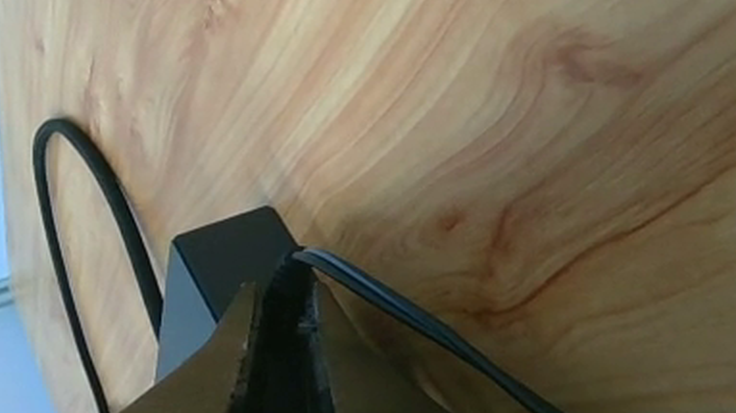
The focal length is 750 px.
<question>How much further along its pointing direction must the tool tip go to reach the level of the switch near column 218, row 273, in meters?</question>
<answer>Depth-wise, along the approach, the switch near column 218, row 273 lies in front of the fingers by 0.009 meters.</answer>
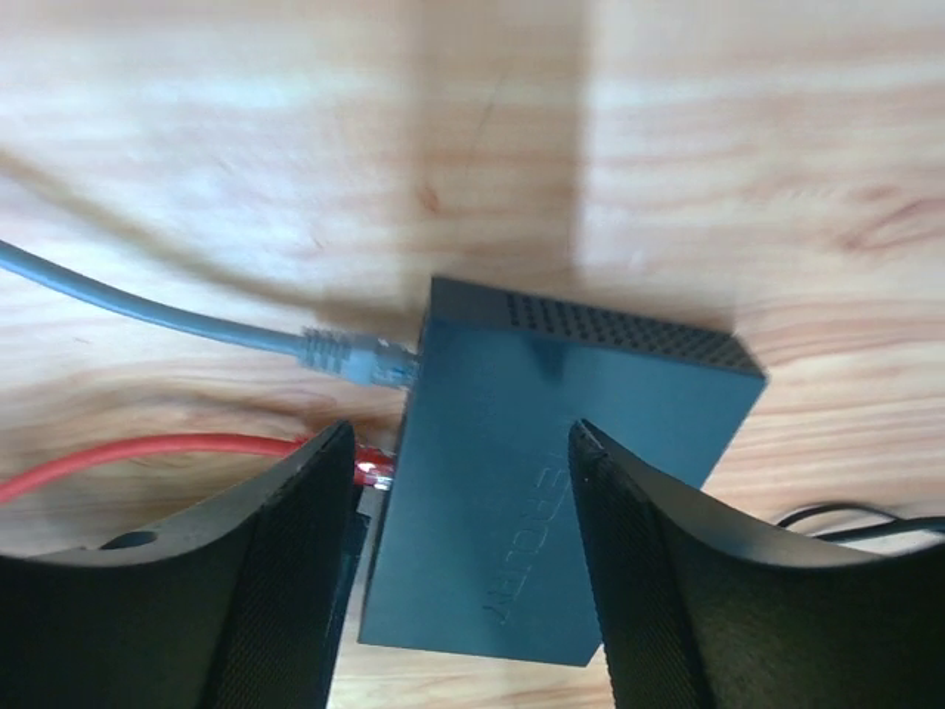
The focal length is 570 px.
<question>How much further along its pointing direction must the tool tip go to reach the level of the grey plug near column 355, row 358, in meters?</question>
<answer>Depth-wise, along the approach, the grey plug near column 355, row 358 lies in front of the fingers by 0.024 meters.</answer>
